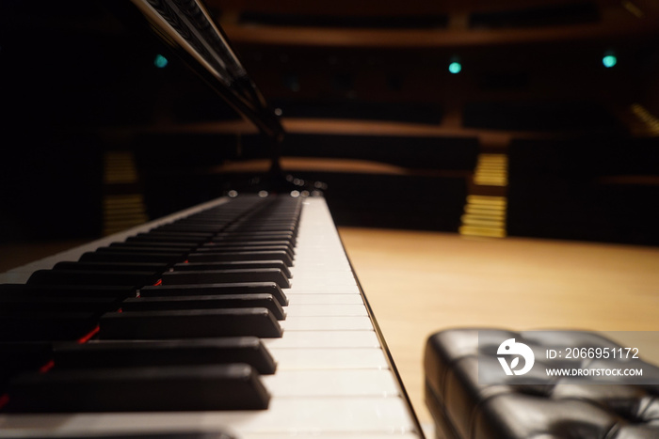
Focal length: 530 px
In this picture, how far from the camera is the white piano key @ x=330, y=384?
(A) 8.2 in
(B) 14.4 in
A
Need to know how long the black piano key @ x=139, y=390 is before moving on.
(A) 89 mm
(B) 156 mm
A
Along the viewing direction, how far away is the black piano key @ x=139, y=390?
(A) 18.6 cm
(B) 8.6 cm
A
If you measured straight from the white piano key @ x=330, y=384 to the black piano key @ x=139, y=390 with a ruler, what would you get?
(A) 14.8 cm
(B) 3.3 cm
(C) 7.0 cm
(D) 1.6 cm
C
